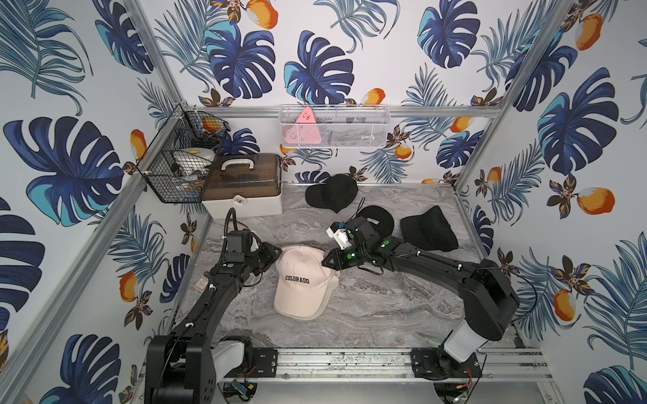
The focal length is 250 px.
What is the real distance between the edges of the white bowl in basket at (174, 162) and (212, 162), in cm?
12.3
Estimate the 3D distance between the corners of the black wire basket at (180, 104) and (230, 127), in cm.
19.5
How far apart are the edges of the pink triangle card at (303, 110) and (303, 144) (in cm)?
11.9
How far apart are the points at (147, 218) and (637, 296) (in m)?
1.250
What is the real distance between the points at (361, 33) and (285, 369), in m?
1.039
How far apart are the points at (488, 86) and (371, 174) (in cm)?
55.5
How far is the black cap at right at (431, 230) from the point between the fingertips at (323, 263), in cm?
49.4
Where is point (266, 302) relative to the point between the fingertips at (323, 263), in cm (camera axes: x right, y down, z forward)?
-20.3, 14.6, 5.4
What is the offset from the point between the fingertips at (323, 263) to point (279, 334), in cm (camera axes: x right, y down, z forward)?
-14.2, 22.8, -1.1
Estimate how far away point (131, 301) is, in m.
0.712
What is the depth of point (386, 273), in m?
0.949
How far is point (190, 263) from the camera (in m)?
1.023
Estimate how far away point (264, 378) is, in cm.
73.5
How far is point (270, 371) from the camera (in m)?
0.744
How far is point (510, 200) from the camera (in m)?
0.918
